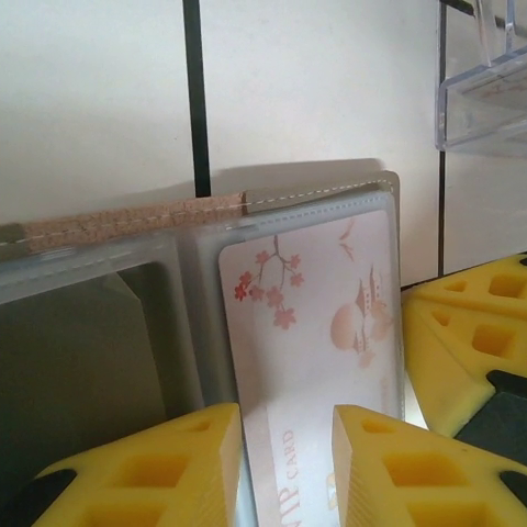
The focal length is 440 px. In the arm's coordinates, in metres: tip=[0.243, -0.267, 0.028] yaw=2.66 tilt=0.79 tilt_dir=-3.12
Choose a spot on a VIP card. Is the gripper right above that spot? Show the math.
VIP card: pixel (315, 318)
Spot straight below the gripper: (265, 413)
Error right in the image: about 0.016 m
Error up in the image: about 0.020 m
Image right, in the arm's axes = (cos(yaw), sin(yaw)) = (cos(2.66), sin(2.66)) = (-0.886, 0.463)
Image up, in the arm's axes = (-sin(yaw), cos(yaw)) = (-0.463, -0.886)
Move = error right * image right + error up * image up = 0.016 * (-0.886, 0.463) + 0.020 * (-0.463, -0.886) = (-0.023, -0.010) m
Target = tip + move = (0.243, -0.267) + (-0.023, -0.010) = (0.220, -0.277) m
Length of the move = sqrt((-0.023)^2 + (-0.010)^2) = 0.025 m
Lined up (within 0.02 m)? 0.025 >= 0.02, so no
